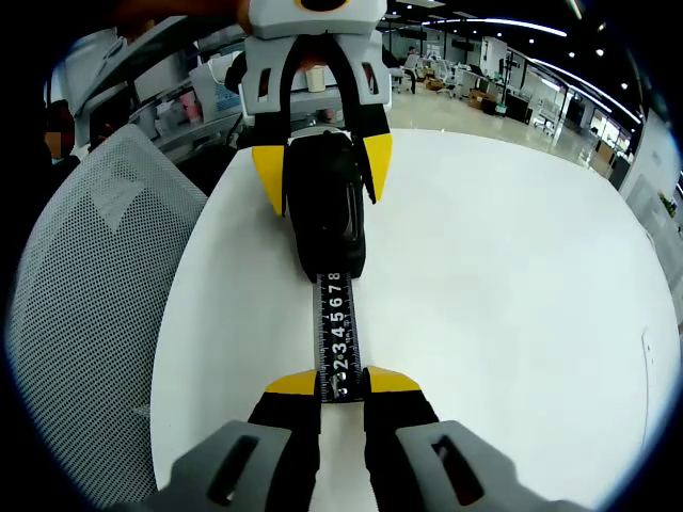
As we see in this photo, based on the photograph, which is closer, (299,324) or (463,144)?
(299,324)

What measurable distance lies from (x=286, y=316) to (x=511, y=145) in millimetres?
508

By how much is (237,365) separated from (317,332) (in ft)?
0.20

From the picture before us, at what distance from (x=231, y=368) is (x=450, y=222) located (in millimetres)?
219

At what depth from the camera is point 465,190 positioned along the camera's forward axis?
22.3cm

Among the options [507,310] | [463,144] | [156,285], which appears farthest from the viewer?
[463,144]

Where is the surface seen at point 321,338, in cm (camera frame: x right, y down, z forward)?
(-1.4, 4.4, 12.9)

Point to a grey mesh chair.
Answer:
(91,244)

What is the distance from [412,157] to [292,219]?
210 mm

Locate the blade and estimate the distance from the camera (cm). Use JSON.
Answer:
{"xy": [336, 333], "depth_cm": 13.1}

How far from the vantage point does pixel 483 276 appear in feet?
0.52

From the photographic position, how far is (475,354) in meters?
0.12

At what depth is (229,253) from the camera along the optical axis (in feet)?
0.61

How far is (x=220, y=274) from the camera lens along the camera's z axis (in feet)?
0.57

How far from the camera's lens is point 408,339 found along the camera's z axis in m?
0.14

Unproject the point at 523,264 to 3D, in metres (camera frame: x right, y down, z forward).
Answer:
(0.165, 0.000, 0.161)

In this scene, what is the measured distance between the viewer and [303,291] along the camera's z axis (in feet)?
0.53

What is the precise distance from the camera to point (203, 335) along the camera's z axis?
0.463 feet

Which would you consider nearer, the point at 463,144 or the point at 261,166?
the point at 261,166

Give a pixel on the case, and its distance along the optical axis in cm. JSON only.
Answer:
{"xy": [326, 202], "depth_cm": 12.7}
